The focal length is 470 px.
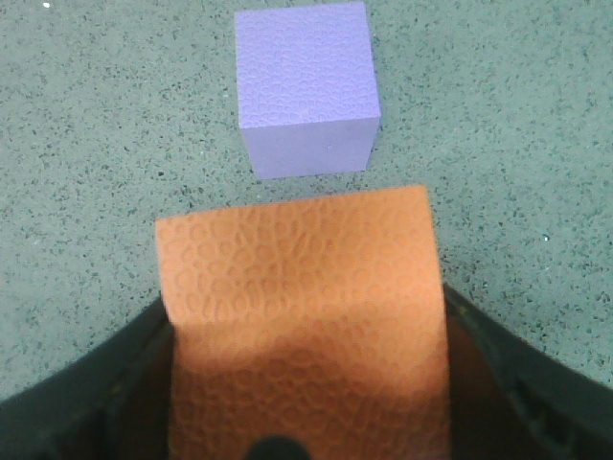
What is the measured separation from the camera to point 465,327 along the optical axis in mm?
91

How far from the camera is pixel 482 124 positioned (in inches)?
10.42

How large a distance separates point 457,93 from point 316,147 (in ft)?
0.335

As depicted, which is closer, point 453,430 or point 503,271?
point 453,430

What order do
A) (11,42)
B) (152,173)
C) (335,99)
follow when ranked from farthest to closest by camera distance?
(11,42) → (152,173) → (335,99)

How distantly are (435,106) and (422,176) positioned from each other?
4.4 cm

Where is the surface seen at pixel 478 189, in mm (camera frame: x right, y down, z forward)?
(92, -10, 252)

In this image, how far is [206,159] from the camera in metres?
0.261

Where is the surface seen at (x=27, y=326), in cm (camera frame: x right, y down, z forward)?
(-13.8, 5.8, 23.4)

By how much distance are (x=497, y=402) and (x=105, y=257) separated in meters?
0.214

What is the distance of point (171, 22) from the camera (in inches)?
11.45

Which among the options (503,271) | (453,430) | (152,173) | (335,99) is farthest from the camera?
(152,173)

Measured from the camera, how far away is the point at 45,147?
0.870 ft

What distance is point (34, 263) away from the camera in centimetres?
24.4

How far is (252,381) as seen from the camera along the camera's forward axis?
0.095m

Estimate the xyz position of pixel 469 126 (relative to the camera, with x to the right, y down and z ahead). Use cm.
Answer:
(9.1, -4.6, 26.4)

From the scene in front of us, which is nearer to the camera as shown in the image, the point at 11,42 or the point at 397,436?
the point at 397,436

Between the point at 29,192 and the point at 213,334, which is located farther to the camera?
the point at 29,192

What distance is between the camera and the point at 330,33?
0.215 m

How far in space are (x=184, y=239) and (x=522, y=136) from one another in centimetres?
22.3

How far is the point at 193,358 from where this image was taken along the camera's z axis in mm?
95

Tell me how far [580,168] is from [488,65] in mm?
77

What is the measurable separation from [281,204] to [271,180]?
0.156 metres
